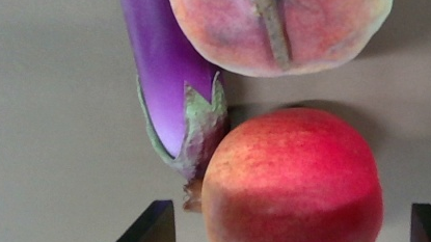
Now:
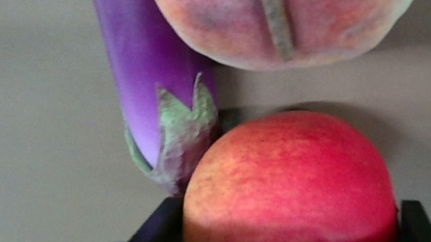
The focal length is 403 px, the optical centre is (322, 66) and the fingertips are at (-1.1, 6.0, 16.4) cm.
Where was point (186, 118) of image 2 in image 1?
[206, 111]
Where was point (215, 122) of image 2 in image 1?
[226, 114]
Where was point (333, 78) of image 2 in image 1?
[327, 80]
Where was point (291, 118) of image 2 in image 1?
[293, 114]
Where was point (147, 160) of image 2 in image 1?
[168, 150]
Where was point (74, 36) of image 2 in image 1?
[101, 41]
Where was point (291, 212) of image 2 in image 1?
[296, 189]
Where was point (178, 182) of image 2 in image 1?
[197, 166]
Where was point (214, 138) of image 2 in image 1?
[227, 129]
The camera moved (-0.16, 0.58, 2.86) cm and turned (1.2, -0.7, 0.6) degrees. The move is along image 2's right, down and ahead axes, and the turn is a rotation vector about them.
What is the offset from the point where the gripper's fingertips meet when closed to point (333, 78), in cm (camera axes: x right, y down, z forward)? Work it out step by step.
Match in image 1: (327, 80)
Lens distortion: small
With the camera's turn undone = (327, 80) rotated by (-1.2, 0.7, -0.6) degrees = (332, 88)
Disparity in y = 88 − 78 = 10 px
Pixels from centre = 88 − 66 = 22 px
Depth = (focal length × move down − pixels from centre × move ahead) / disparity = (403 × 0.58 − 22 × 2.86) / 10 = (233.74 − 62.92) / 10 = 170.82 / 10 = 17.1 cm
Right of the camera = (x − centre x) × depth / focal length = (333 − 322) × 17.1 / 403 = 0.5 cm
Down from the camera = (y − centre y) × depth / focal length = (78 − 66) × 17.1 / 403 = 0.5 cm
From the fingertips = (right, down, depth) − fingertips = (0.5, 0.5, 17.1) − (-1.1, 6.0, 16.4) = (1.6, -5.5, 0.7) cm
Between the fingers? no
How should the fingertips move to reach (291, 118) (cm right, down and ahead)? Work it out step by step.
Match in image 1: (293, 114)
Lens distortion: small
With the camera's turn undone = (293, 114) rotated by (-1.2, 0.7, -0.6) degrees = (298, 123)
Disparity in x = 298 − 291 = 7 px, too small to triangulate
Depth by eye ≈ 14.7 cm
Right of the camera = (x − centre x) × depth / focal length = (291 − 322) × 14.7 / 403 = -1.1 cm
Down from the camera = (y − centre y) × depth / focal length = (118 − 66) × 14.7 / 403 = 1.9 cm
From the fingertips = (right, down, depth) − fingertips = (-1.1, 1.9, 14.7) − (-1.1, 6.0, 16.4) = (0.0, -4.1, -1.7) cm
Between the fingers? no
